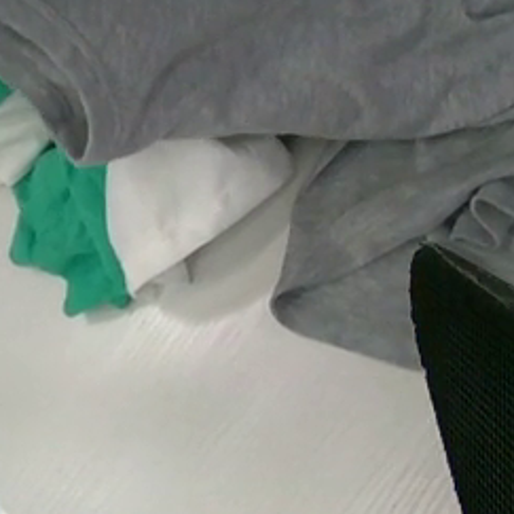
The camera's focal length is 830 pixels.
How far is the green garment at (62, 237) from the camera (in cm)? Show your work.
True span: about 9.6 cm
Edge pixels: (46, 154), (78, 313)
Span in the image = sqrt((78 - 46)^2 + (313 - 154)^2) = 162 px
Depth = focal length * true span / span in the image = 830 * 9.6 / 162 = 49.2 cm
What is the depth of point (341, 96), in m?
0.381
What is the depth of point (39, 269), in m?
0.510
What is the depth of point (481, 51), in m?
0.405
